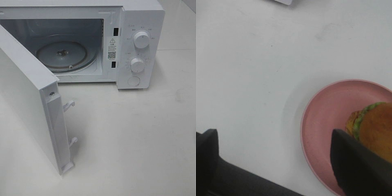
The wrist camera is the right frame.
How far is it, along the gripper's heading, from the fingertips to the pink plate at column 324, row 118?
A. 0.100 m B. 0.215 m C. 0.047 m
B. 0.215 m
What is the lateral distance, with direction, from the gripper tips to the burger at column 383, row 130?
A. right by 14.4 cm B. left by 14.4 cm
A. right by 14.4 cm
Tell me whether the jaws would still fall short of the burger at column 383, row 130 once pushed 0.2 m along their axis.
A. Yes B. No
B. No
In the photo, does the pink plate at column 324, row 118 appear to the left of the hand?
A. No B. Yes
A. No
